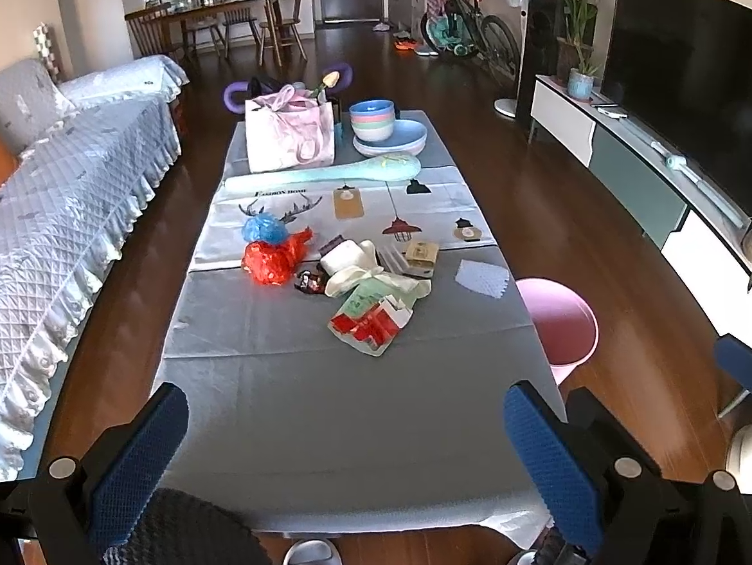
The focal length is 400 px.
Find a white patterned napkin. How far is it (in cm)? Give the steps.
Pixel: (483, 277)
Edges: (457, 270), (508, 285)
Apparent size = √((508 - 457)² + (285 - 270)²) = 53 px
Real size ≈ 9.1 cm
Distance from the camera = focal length × real size / apparent size = 400 × 9.1 / 53 = 68.7 cm
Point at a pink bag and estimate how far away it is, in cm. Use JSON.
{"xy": [290, 138], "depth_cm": 82.1}
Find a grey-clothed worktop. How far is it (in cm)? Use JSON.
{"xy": [347, 421], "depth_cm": 48.4}
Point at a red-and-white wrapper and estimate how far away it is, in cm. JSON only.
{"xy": [369, 327], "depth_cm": 56.7}
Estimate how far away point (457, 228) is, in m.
0.758
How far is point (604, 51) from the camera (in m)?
1.439
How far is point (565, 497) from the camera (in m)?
0.074
